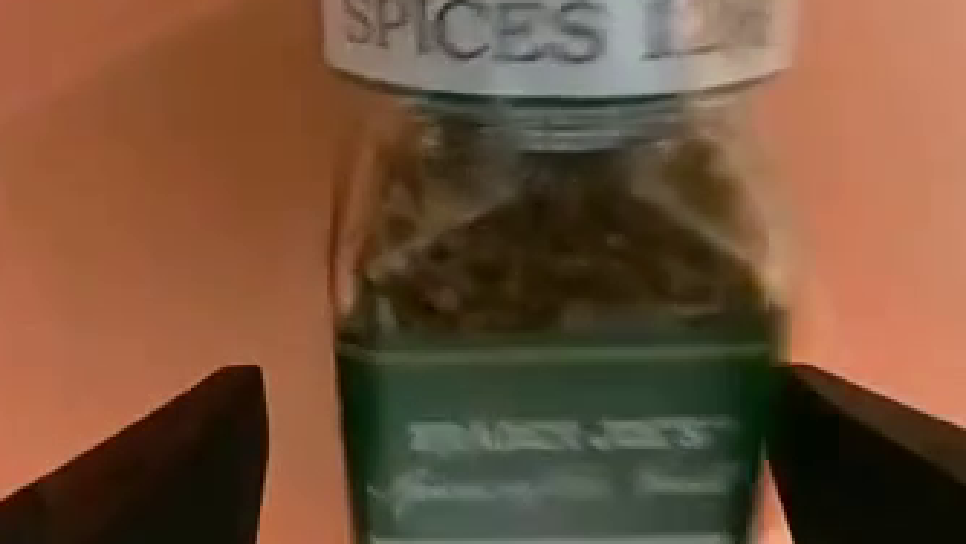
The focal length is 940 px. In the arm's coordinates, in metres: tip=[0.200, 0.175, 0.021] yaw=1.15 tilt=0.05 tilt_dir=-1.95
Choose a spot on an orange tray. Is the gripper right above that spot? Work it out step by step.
Orange tray: at (18, 215)
Where the gripper would land: (526, 402)
Offset right in the image ≈ -0.073 m
Offset up in the image ≈ 0.011 m
Image right, in the arm's axes = (cos(yaw), sin(yaw)) = (cos(1.15), sin(1.15)) = (0.408, 0.913)
Image up, in the arm's axes = (-sin(yaw), cos(yaw)) = (-0.913, 0.408)
Move = offset right * image right + offset up * image up = -0.073 * (0.408, 0.913) + 0.011 * (-0.913, 0.408) = (-0.040, -0.062) m
New position = tip + move = (0.200, 0.175) + (-0.040, -0.062) = (0.160, 0.113) m
Distance to move = sqrt((-0.040)^2 + (-0.062)^2) = 0.074 m
Lined up (within 0.02 m)? 0.074 >= 0.02, so no
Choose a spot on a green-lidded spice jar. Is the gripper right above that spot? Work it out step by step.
Green-lidded spice jar: at (553, 270)
Where the gripper would land: (526, 402)
Offset right in the image ≈ 0.001 m
Offset up in the image ≈ 0.024 m
Image right, in the arm's axes = (cos(yaw), sin(yaw)) = (cos(1.15), sin(1.15)) = (0.408, 0.913)
Image up, in the arm's axes = (-sin(yaw), cos(yaw)) = (-0.913, 0.408)
Move = offset right * image right + offset up * image up = 0.001 * (0.408, 0.913) + 0.024 * (-0.913, 0.408) = (-0.022, 0.011) m
New position = tip + move = (0.200, 0.175) + (-0.022, 0.011) = (0.178, 0.186) m
Distance to move = sqrt((-0.022)^2 + 0.011^2) = 0.025 m
Lined up (within 0.02 m)? 0.025 >= 0.02, so no
